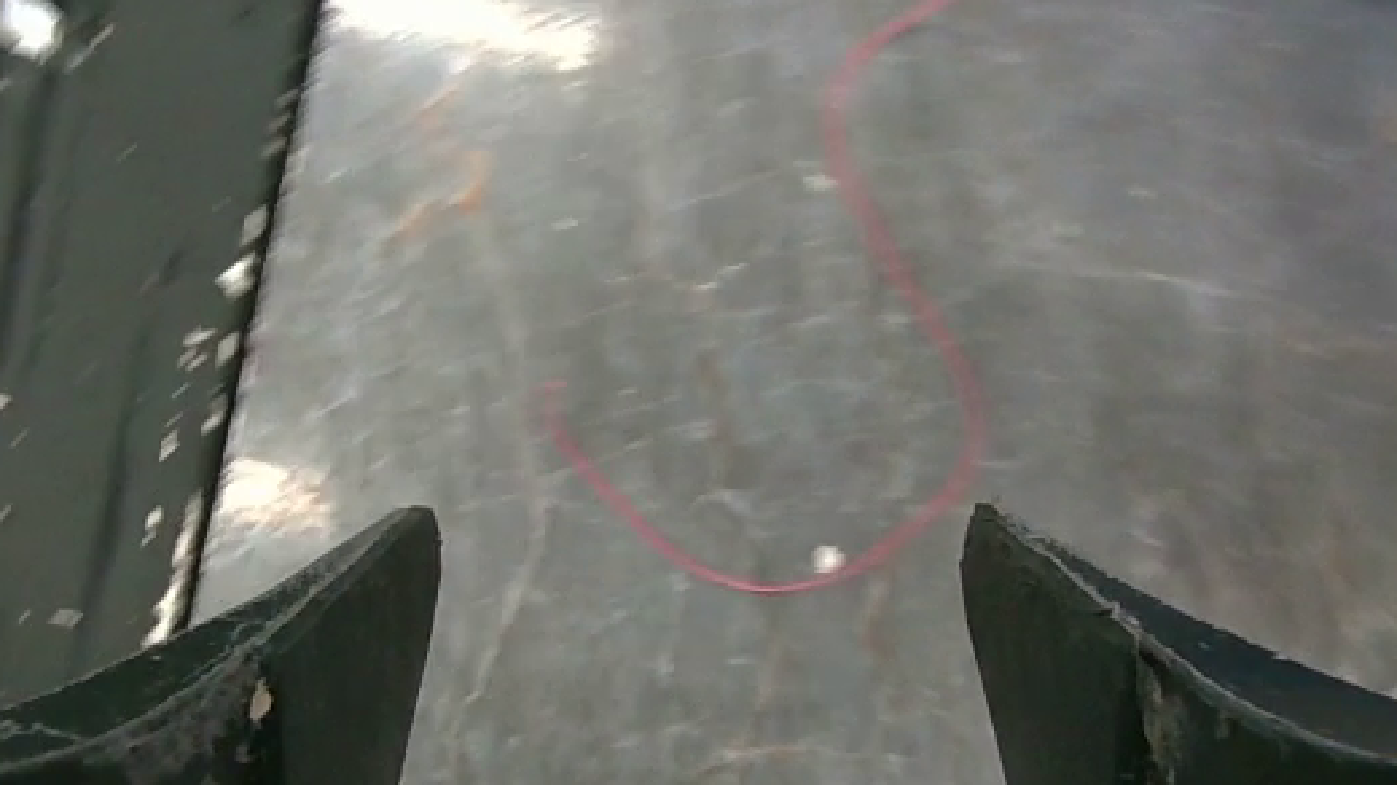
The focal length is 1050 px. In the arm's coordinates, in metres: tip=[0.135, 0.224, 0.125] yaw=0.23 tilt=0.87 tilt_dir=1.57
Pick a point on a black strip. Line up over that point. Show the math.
Black strip: pixel (73, 168)
Where the gripper would land: (577, 465)
Offset right in the picture ≈ -0.110 m
Offset up in the picture ≈ 0.069 m
Picture right, in the arm's axes = (cos(yaw), sin(yaw)) = (cos(0.23), sin(0.23)) = (0.974, 0.228)
Picture up, in the arm's axes = (-sin(yaw), cos(yaw)) = (-0.228, 0.974)
Move = offset right · picture right + offset up · picture up = -0.110 · (0.974, 0.228) + 0.069 · (-0.228, 0.974) = (-0.123, 0.042) m
Goal = tip + move = (0.135, 0.224) + (-0.123, 0.042) = (0.012, 0.266) m
Length of the move = √((-0.123)² + 0.042²) = 0.130 m
Lined up before the move (within 0.02 m)? 0.130 ≥ 0.02, so no
